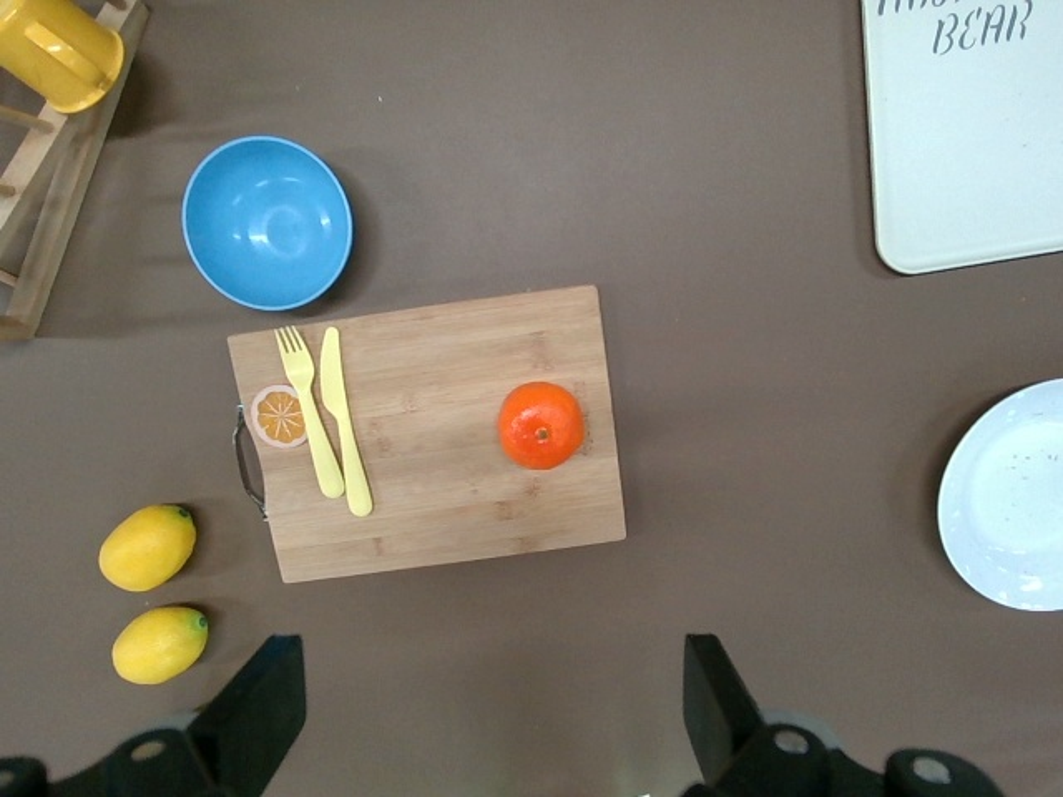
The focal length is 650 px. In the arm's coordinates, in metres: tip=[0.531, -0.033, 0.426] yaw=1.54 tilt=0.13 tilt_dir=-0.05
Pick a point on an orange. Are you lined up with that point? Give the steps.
Orange: pixel (540, 415)
Where the gripper would land: (526, 374)
Gap right in the image ≈ 0.013 m
Gap up in the image ≈ -0.025 m
Image right, in the arm's axes = (cos(yaw), sin(yaw)) = (cos(1.54), sin(1.54)) = (0.031, 1.000)
Image up, in the arm's axes = (-sin(yaw), cos(yaw)) = (-1.000, 0.031)
Move = gap right × image right + gap up × image up = 0.013 × (0.031, 1.000) + (-0.025) × (-1.000, 0.031) = (0.025, 0.012) m
New position = tip + move = (0.531, -0.033) + (0.025, 0.012) = (0.556, -0.021) m
Length of the move = √(0.025² + 0.012²) = 0.028 m
Lined up (within 0.02 m)? 0.028 ≥ 0.02, so no
